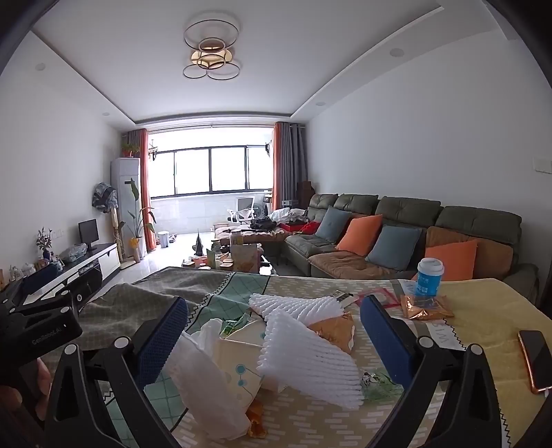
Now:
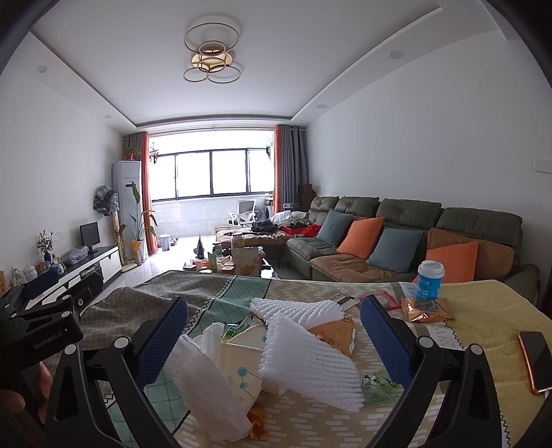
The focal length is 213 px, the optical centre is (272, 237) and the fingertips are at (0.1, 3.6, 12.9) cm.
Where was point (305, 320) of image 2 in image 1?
[304, 316]
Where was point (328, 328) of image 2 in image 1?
[327, 325]
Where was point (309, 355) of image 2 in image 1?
[308, 352]
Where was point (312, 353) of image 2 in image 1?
[311, 349]
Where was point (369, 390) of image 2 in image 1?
[368, 388]
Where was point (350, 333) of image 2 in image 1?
[349, 330]
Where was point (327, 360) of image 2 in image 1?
[326, 357]
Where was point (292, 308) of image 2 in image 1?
[291, 304]
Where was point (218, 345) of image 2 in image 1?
[216, 341]
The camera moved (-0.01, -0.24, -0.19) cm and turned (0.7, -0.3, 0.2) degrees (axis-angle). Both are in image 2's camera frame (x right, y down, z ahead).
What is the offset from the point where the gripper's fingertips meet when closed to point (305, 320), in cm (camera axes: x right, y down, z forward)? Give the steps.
In image 1: (304, 316)
Lens distortion: small
Without the rotation = (304, 316) rotated by (-0.7, 0.3, -0.2) degrees = (306, 319)
Parallax in x = 306 - 305 = 1 px, too small to triangulate
Depth by eye ≈ 23.0 cm
Right of the camera ≈ 3.8 cm
Down from the camera ≈ 9.5 cm
From the fingertips = (right, down, depth) - fingertips = (3.8, 9.5, 23.0) - (0.1, 3.6, 12.9) = (3.7, 5.9, 10.1) cm
Would closing now pinch that exact spot? no
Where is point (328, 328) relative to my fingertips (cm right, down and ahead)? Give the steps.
In image 1: (327, 325)
Lens distortion: small
Without the rotation = (327, 325) rotated by (-0.7, 0.3, -0.2) degrees = (329, 328)
Parallax in x = 329 - 328 = 1 px, too small to triangulate
Depth by eye ≈ 25.2 cm
Right of the camera ≈ 7.3 cm
Down from the camera ≈ 11.8 cm
From the fingertips = (right, down, depth) - fingertips = (7.3, 11.8, 25.2) - (0.1, 3.6, 12.9) = (7.2, 8.2, 12.3) cm
Would closing now pinch that exact spot? no
